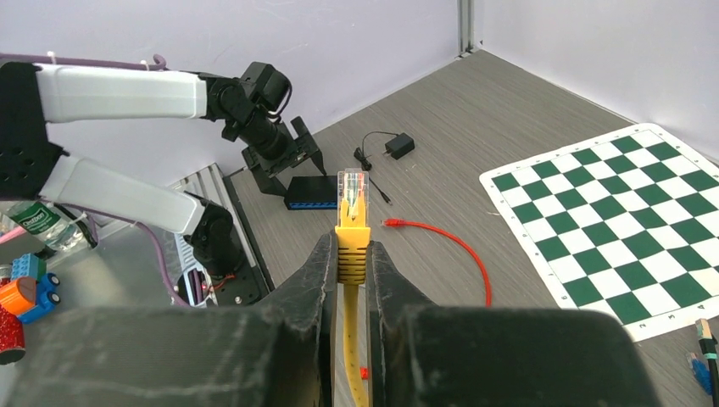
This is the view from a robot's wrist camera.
Estimate, in the real 3D scene, the distance from point 202,259 to point 164,143. -> Around 13.7 inches.
whether point 246,202 is farther from the viewer than point 125,110
Yes or no? -> Yes.
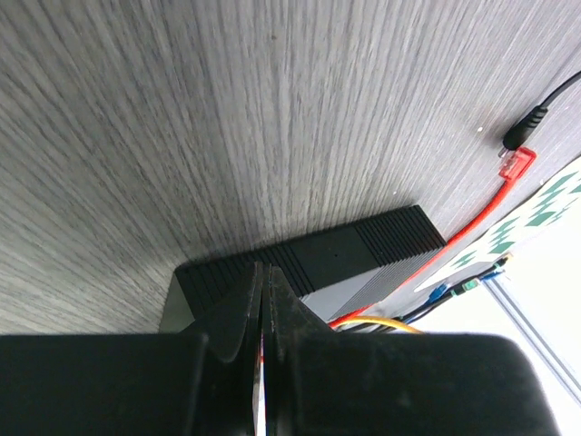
Estimate, in the real 3D scene, the distance from point 162,411 to point 97,225. -> Around 3.3 inches.
whether point 344,341 is farther from the viewer than point 199,322
Yes or no? -> No.
